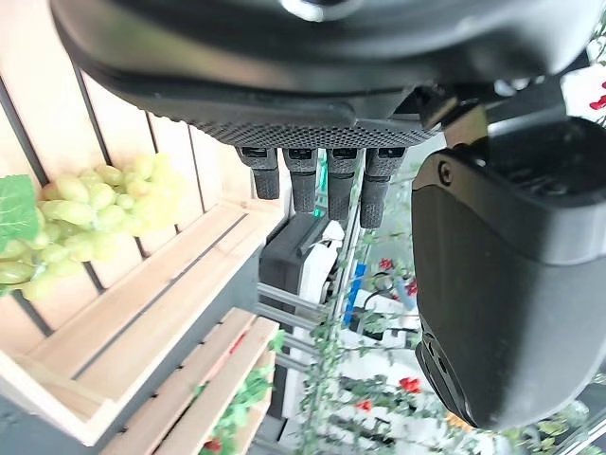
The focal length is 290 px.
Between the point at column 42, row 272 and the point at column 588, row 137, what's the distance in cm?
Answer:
Roughly 34 centimetres.
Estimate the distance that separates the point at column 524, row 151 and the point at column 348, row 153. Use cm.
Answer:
Roughly 6 centimetres in a straight line.
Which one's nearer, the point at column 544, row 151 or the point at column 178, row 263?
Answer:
Pretty sure it's the point at column 544, row 151.
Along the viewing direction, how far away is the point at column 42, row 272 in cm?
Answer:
The point at column 42, row 272 sits about 24 centimetres away.
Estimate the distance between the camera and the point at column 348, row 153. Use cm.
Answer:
Roughly 12 centimetres from the viewpoint.
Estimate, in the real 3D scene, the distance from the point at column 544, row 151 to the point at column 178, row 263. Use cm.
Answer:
They're about 40 centimetres apart.
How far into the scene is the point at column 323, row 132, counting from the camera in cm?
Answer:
Estimated at 8 centimetres.
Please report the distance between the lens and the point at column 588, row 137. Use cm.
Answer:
Looks like 6 centimetres.
